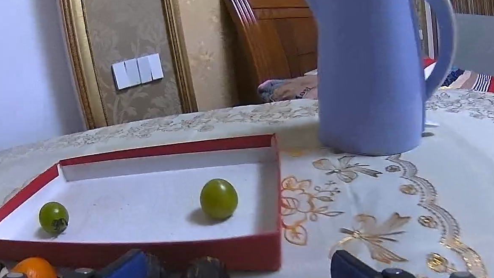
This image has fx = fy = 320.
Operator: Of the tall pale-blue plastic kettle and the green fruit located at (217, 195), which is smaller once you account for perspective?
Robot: the green fruit
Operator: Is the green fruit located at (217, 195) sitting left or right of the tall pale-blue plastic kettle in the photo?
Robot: left
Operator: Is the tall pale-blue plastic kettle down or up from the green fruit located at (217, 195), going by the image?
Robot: up
